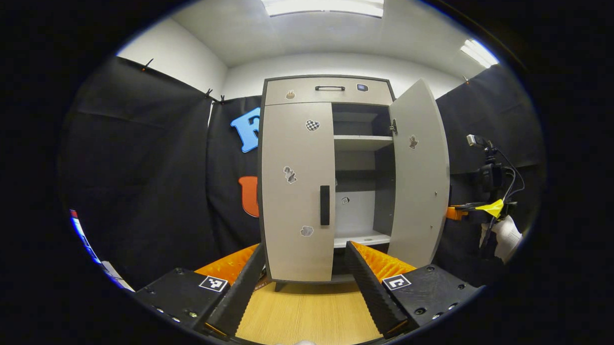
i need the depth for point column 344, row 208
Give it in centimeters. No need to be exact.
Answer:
approximately 78 centimeters
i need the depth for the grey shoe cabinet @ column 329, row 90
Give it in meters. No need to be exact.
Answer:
approximately 0.54 meters
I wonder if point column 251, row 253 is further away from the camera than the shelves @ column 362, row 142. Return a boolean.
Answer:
false
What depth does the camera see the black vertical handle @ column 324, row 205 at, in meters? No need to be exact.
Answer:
approximately 0.51 meters
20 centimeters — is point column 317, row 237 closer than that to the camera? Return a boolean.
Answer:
false
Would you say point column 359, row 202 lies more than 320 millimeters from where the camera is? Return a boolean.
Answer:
true
